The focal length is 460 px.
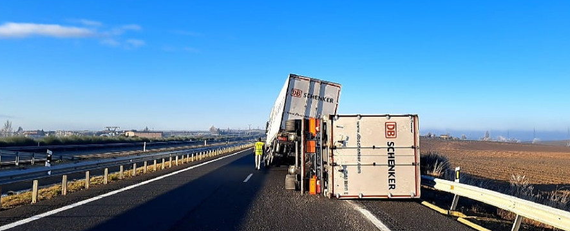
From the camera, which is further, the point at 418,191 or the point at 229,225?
the point at 418,191

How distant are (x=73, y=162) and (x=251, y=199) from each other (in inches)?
273

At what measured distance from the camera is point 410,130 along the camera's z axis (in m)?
10.7

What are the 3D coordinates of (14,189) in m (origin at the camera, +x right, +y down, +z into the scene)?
(-8.39, 2.29, 15.12)

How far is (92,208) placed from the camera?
10356mm

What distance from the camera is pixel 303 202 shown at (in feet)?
37.1

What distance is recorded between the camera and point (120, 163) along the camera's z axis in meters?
19.1

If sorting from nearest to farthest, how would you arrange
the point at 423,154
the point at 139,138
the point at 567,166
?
the point at 423,154 → the point at 567,166 → the point at 139,138

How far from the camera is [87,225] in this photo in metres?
8.48

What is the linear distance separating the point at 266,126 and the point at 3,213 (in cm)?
2092

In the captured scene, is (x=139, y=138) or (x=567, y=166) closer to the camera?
(x=567, y=166)

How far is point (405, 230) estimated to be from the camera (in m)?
7.81

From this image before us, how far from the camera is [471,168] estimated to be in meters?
30.8

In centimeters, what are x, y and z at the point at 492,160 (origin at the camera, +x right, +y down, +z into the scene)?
(1963, 425, 4282)

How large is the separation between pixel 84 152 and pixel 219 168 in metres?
20.0

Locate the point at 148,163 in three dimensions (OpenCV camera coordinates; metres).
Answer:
(-8.09, 2.86, 28.36)

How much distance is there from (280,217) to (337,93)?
11.3 meters

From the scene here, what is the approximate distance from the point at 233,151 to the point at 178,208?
136 ft

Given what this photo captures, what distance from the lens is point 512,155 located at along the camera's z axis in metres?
54.4

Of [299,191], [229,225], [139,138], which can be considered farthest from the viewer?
[139,138]

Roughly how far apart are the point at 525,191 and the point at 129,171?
1513 centimetres

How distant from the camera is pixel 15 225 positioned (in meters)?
8.49

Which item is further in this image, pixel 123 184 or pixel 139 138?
pixel 139 138
